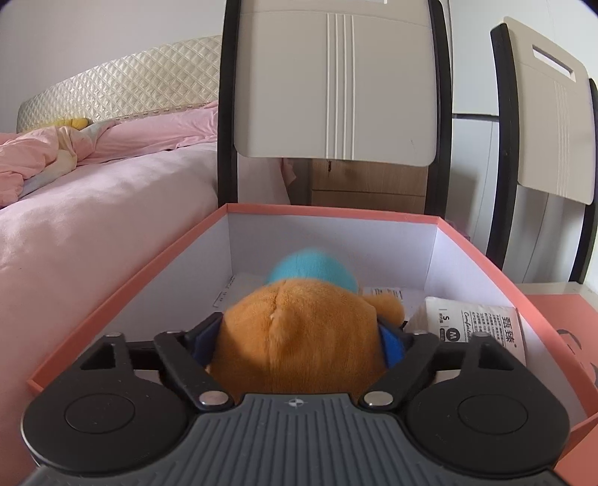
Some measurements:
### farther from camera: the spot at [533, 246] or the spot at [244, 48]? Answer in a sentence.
It's the spot at [533, 246].

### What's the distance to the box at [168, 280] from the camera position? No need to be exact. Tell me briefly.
Depth: 23 cm.

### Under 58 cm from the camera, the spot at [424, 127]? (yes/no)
yes

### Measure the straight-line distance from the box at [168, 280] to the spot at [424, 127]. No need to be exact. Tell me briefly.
~38 cm

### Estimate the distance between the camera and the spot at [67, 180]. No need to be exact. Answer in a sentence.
That's 40 cm.

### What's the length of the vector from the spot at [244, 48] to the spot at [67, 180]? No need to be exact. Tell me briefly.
Straight line: 42 cm.

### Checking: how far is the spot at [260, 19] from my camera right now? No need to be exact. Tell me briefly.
30 cm or so.

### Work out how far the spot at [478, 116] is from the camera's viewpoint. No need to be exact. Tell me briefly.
About 85 cm.

